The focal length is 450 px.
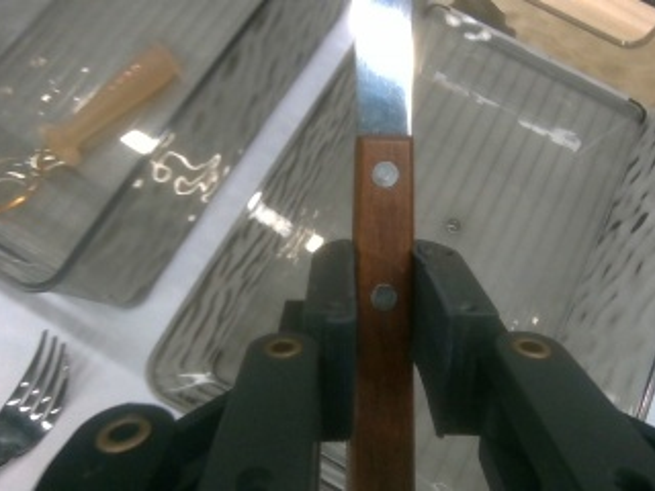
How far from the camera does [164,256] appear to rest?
0.22m

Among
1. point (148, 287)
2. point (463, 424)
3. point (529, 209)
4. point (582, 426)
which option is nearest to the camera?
point (582, 426)

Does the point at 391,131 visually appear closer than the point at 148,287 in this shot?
Yes

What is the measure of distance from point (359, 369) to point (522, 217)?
192 mm

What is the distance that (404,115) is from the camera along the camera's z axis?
8.4cm

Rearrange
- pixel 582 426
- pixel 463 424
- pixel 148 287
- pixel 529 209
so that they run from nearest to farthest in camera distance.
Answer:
1. pixel 582 426
2. pixel 463 424
3. pixel 148 287
4. pixel 529 209

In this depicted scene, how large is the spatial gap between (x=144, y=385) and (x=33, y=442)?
53mm

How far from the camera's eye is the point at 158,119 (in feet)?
0.82

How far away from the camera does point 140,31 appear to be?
0.860 ft

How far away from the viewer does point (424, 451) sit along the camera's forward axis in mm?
211

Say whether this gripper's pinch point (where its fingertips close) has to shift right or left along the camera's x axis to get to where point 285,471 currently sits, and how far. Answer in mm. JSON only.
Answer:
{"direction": "left", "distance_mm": 17}

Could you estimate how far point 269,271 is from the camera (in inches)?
9.05

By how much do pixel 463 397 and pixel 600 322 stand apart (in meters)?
0.17

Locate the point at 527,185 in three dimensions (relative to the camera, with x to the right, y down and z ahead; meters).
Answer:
(0.113, -0.034, 0.247)

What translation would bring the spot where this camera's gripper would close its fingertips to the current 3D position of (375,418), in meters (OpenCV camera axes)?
(-0.004, 0.026, -0.029)

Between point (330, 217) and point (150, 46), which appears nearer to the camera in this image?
point (330, 217)

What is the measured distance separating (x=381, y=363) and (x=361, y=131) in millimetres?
44

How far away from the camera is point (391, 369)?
8.4 cm

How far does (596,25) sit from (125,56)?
10.43 inches

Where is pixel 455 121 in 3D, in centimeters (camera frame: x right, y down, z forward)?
(7.4, -7.2, 25.5)

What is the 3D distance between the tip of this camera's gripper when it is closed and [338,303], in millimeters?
41

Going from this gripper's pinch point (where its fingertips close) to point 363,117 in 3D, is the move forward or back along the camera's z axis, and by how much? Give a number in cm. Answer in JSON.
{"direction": "back", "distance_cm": 2.7}

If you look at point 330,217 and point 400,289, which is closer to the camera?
point 400,289

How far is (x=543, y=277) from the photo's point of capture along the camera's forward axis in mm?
235

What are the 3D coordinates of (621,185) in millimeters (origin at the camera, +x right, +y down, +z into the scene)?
(169, -35, 249)

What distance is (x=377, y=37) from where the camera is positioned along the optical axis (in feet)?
0.29

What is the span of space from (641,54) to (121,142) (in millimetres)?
289
